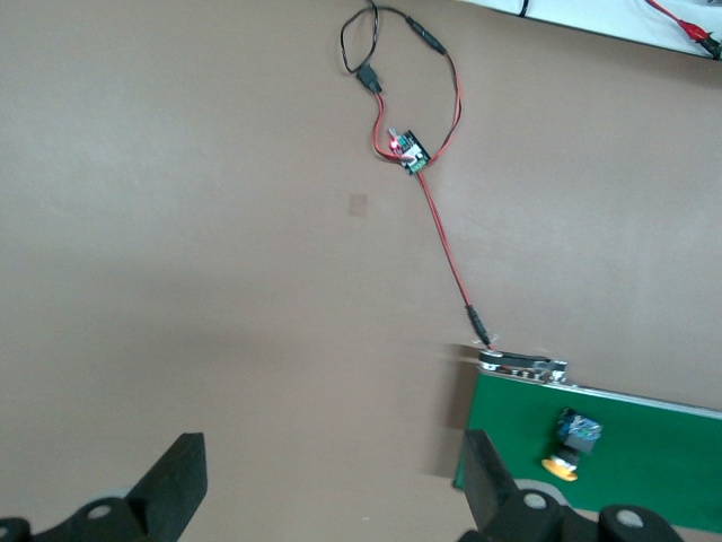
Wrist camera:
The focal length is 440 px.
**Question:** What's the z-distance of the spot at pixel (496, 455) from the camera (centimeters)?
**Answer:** Approx. 13.1 cm

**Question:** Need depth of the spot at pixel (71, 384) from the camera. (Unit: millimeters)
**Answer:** Approx. 592 mm

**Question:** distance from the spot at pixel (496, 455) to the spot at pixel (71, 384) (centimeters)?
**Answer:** Approx. 64.5 cm

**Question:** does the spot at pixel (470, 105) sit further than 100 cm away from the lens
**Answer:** No

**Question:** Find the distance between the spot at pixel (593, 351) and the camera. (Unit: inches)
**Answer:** Approx. 23.7 in

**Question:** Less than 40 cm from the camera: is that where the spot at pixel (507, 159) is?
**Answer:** No

